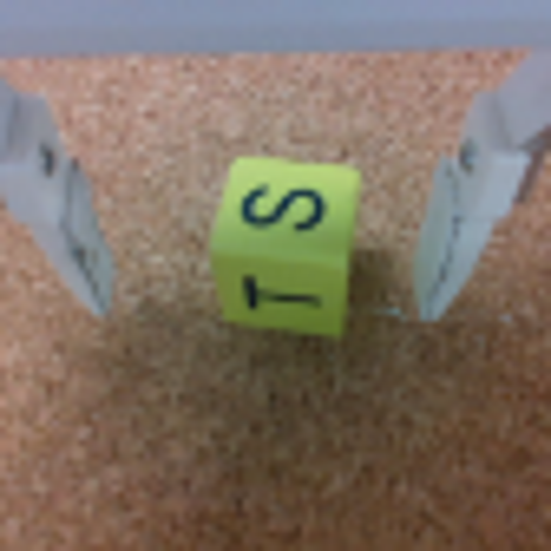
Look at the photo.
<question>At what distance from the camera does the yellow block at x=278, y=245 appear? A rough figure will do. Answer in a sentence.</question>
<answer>Its depth is about 16 centimeters.</answer>
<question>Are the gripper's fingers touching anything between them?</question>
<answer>No, there is a gap between each finger and the object between them.</answer>
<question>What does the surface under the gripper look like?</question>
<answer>It is a speckled brown surface that looks like cork.</answer>
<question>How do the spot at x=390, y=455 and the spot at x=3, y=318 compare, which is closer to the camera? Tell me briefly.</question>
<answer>The spot at x=390, y=455, I think.</answer>
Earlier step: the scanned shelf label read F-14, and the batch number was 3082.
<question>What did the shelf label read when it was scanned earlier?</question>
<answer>F-14</answer>
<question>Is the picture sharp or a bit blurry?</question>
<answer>A bit blurry</answer>
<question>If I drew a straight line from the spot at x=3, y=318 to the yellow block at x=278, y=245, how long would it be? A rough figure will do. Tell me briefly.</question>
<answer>Straight line: 9 centimeters.</answer>
